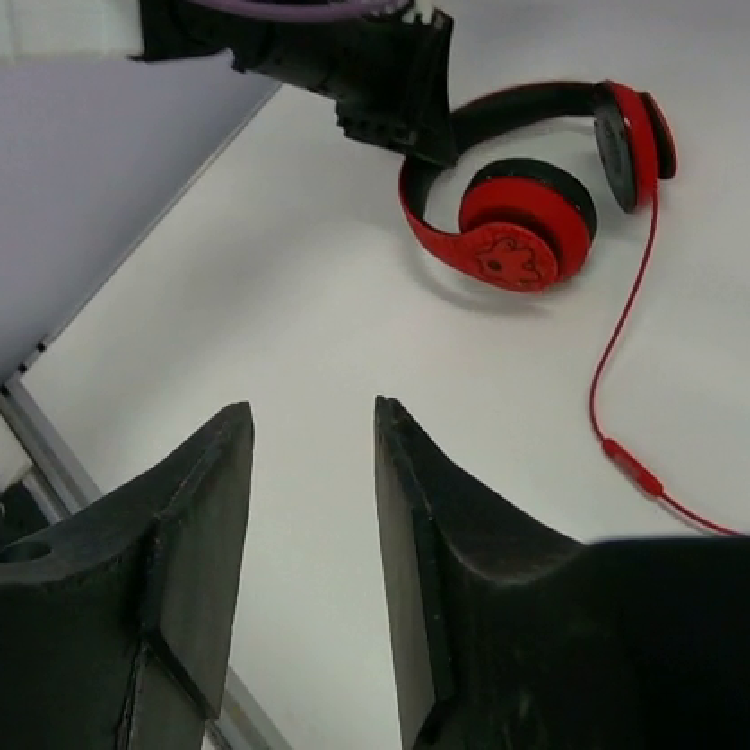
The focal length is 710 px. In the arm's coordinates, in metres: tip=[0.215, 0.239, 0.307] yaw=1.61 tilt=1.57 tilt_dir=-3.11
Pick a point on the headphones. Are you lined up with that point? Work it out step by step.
Headphones: pixel (526, 216)
Spot straight below the gripper: (594, 697)
Gap right in the image: about 0.035 m, ignoring height (the point only appears left of the landing spot because of the viewpoint)
Gap up in the image: about 0.240 m
Image right, in the arm's axes = (cos(yaw), sin(yaw)) = (cos(1.61), sin(1.61)) = (-0.039, 0.999)
Image up, in the arm's axes = (-sin(yaw), cos(yaw)) = (-0.999, -0.039)
Move = gap right * image right + gap up * image up = 0.035 * (-0.039, 0.999) + 0.240 * (-0.999, -0.039) = (-0.241, 0.026) m
New position = tip + move = (0.215, 0.239) + (-0.241, 0.026) = (-0.026, 0.265) m
Distance to move = sqrt((-0.241)^2 + 0.026^2) = 0.242 m
Lined up (within 0.02 m)? 0.242 >= 0.02, so no
